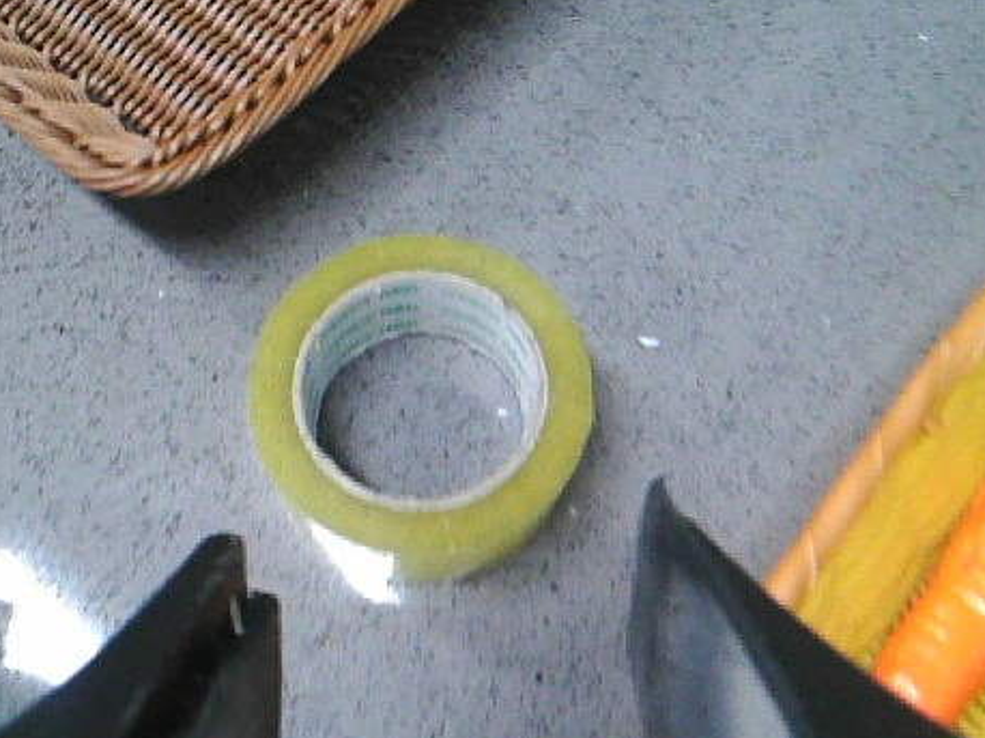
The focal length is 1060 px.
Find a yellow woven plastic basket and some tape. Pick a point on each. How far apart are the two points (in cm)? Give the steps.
Yellow woven plastic basket: at (966, 409), depth ~ 33.8 cm
Tape: at (394, 287), depth ~ 35.9 cm
Gap in the image plane ~ 18.6 cm
Depth gap = 35.9 - 33.8 = 2.1 cm
Total distance = sqrt(gap in the image plane**2 + depth gap**2) = sqrt(18.6**2 + 2.1**2) = 18.7 cm
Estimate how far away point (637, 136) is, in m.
0.434
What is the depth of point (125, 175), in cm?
34.7
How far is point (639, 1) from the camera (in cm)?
46.2
